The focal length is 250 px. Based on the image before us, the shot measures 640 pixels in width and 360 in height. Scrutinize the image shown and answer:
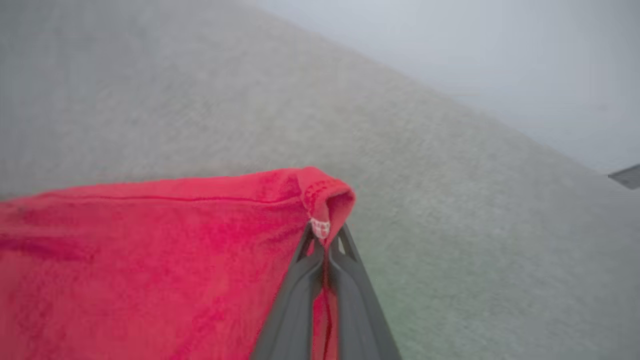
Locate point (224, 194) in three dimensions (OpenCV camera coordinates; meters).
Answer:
(-0.060, 0.009, 0.156)

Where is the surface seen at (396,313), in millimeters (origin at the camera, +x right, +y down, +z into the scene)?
(48, 83, 154)

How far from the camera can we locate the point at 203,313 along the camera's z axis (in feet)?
0.440

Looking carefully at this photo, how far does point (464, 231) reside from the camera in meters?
0.176

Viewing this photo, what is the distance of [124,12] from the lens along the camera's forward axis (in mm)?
235

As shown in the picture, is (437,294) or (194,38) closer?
(437,294)

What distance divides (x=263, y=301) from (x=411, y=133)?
0.163 meters

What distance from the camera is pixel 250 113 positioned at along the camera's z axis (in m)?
0.197

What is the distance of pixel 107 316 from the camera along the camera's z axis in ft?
0.431

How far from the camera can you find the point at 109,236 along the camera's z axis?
0.484 ft

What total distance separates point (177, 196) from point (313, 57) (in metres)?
0.165

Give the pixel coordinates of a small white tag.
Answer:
(320, 228)

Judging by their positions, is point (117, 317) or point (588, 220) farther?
point (588, 220)

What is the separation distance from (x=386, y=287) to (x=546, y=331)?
0.371 ft

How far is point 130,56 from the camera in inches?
8.35

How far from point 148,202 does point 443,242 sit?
0.198 meters

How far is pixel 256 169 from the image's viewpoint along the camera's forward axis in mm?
179
